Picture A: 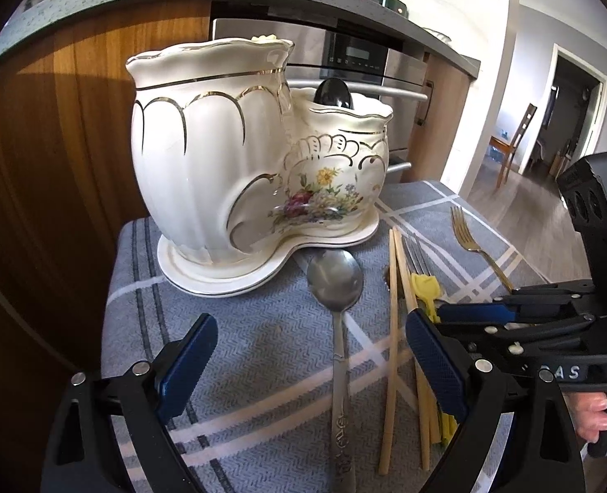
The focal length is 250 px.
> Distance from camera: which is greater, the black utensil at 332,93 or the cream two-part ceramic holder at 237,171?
The black utensil.
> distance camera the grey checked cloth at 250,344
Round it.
15 centimeters.
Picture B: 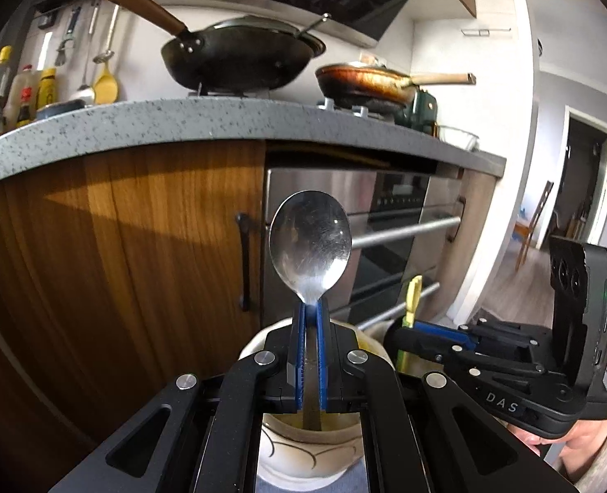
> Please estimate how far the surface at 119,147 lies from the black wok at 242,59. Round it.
32 centimeters.
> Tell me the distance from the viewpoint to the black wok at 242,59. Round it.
36 centimeters.
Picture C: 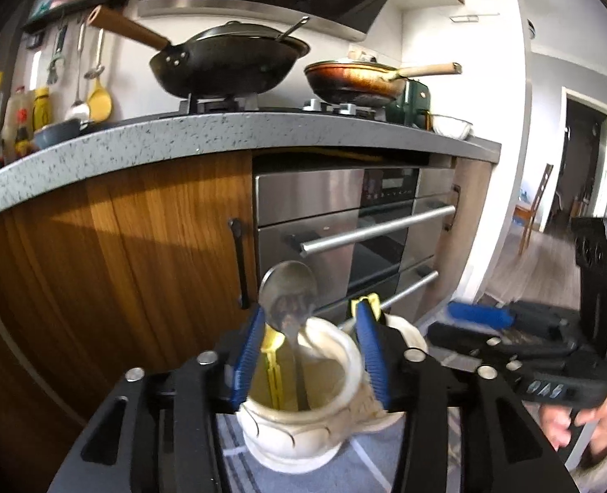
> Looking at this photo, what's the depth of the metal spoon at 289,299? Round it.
16 centimeters.
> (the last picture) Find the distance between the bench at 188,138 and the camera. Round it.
23 centimeters.
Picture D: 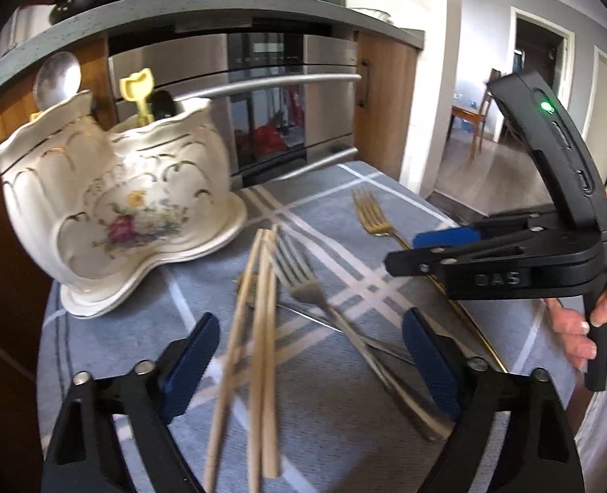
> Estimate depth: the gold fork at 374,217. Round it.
24 centimeters.
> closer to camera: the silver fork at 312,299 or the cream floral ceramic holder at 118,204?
The cream floral ceramic holder.
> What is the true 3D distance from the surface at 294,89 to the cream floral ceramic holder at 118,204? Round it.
48 centimeters.
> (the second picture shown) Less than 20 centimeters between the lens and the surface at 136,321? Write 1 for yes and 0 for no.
0
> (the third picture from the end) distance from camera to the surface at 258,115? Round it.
24 centimeters.
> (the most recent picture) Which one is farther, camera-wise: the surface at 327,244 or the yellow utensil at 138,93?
The surface at 327,244.
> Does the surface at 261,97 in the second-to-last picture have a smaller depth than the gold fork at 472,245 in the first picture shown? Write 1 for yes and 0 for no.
0
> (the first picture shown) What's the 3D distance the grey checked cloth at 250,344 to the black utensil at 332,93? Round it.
18 centimeters.
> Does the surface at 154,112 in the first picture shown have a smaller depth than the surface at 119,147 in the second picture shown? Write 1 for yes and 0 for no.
1
